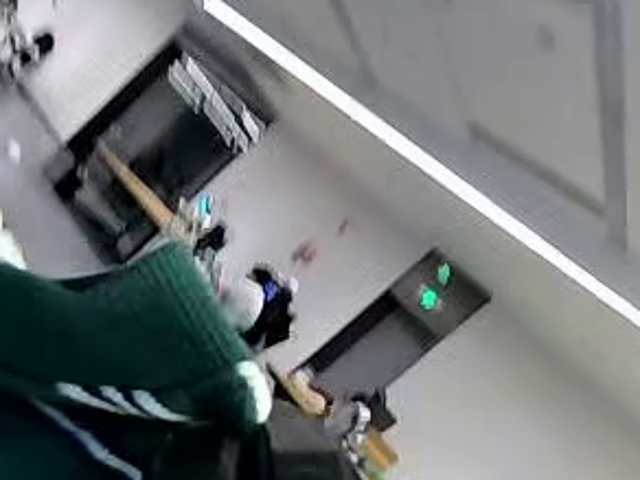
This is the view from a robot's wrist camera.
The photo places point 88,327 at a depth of 8.9 centimetres.
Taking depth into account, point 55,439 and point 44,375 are 1.1 centimetres apart.
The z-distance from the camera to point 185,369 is 8.2 centimetres.
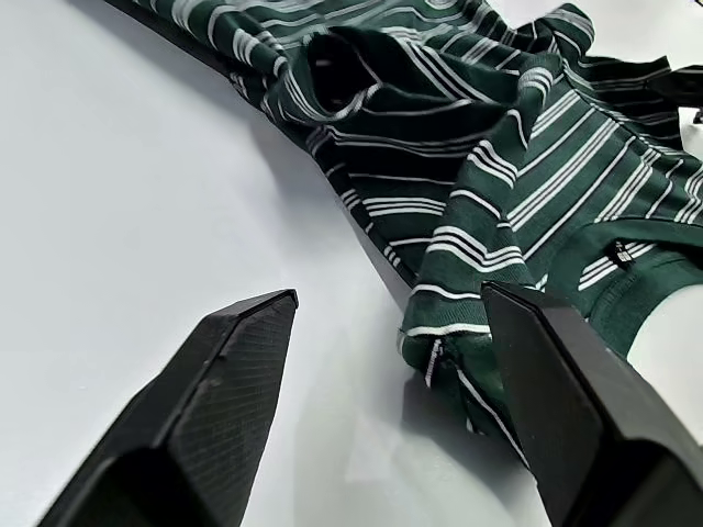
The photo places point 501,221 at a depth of 15.1 centimetres.
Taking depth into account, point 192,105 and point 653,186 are 28.4 centimetres apart.
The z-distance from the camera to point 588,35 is 26.4 centimetres.
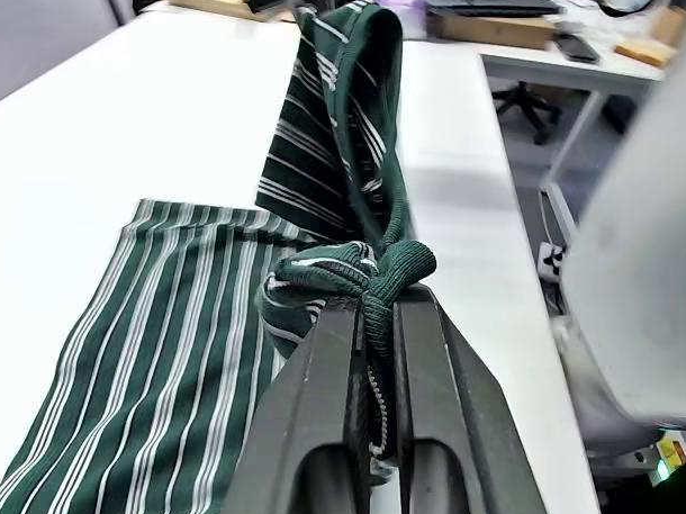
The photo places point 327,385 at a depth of 6.0 centimetres.
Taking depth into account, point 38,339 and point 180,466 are 15.3 centimetres apart.
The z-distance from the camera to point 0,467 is 19.1 centimetres.
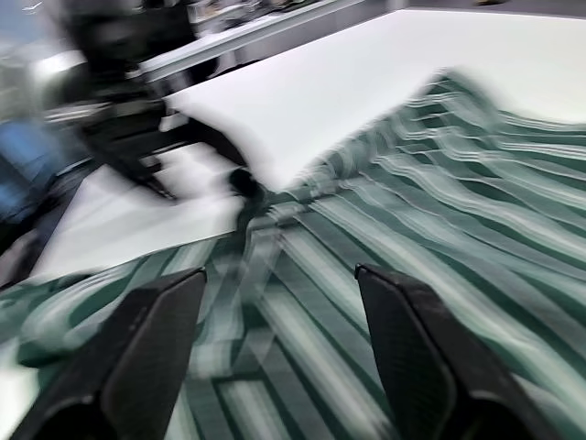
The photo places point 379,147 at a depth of 23.9 centimetres.
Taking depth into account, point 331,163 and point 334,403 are 17.8 centimetres apart.
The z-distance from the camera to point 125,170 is 20.1 centimetres.
